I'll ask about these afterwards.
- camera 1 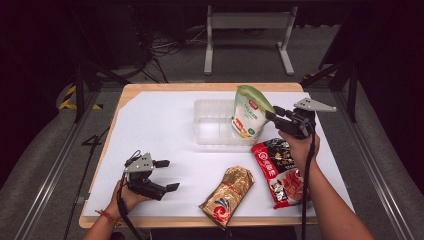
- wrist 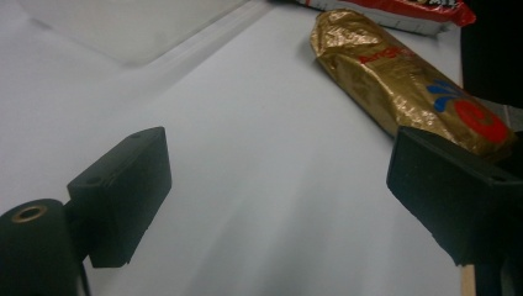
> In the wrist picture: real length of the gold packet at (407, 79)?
16.9 cm
